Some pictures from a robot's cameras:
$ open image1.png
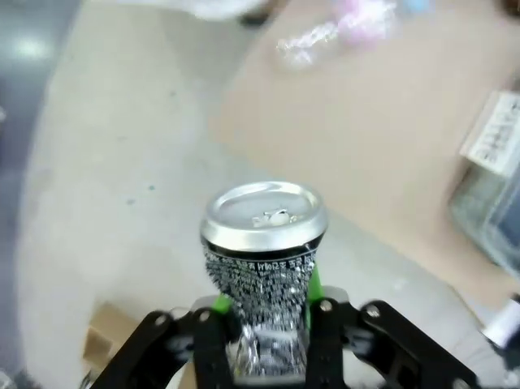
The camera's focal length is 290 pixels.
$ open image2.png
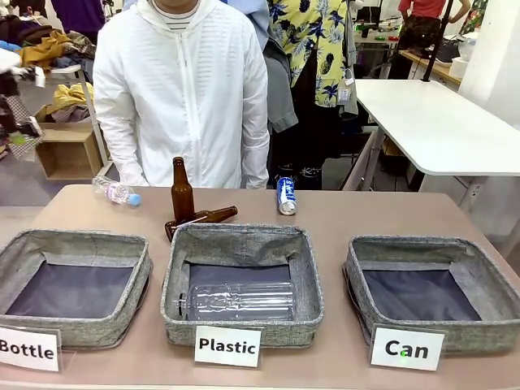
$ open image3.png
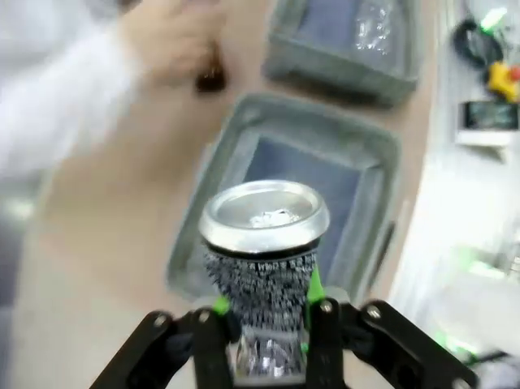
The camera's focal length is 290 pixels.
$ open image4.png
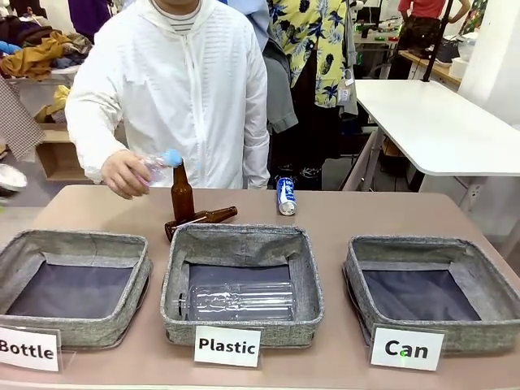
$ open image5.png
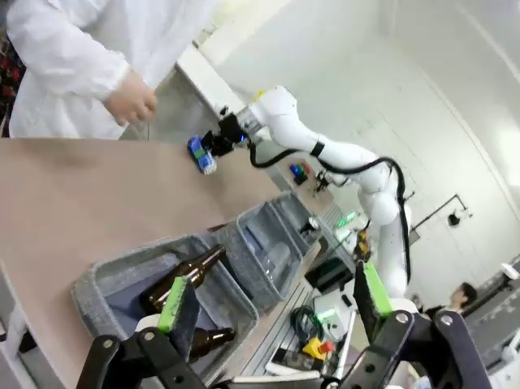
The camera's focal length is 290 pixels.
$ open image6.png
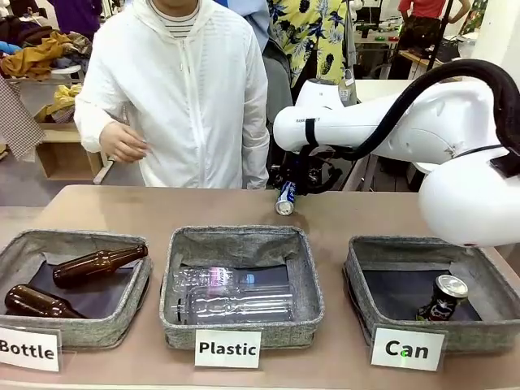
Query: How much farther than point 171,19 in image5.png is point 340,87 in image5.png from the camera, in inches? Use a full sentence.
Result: The depth gap between point 171,19 in image5.png and the farther point 340,87 in image5.png is 106.7 inches.
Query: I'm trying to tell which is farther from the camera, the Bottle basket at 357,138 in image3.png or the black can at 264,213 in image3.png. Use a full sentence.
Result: Measured from the camera, the farther of the Bottle basket at 357,138 in image3.png and the black can at 264,213 in image3.png is the Bottle basket.
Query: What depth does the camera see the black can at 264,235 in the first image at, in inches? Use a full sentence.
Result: The black can at 264,235 in the first image appears at a camera distance of 4.0 inches.
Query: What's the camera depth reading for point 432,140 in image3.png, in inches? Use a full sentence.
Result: By my estimate, point 432,140 in image3.png is 21.6 inches from the camera.
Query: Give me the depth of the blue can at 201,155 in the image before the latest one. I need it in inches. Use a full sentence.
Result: The z-distance from the camera to the blue can at 201,155 in the image before the latest one is 36.0 inches.
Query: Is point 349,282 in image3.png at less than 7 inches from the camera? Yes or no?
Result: No.
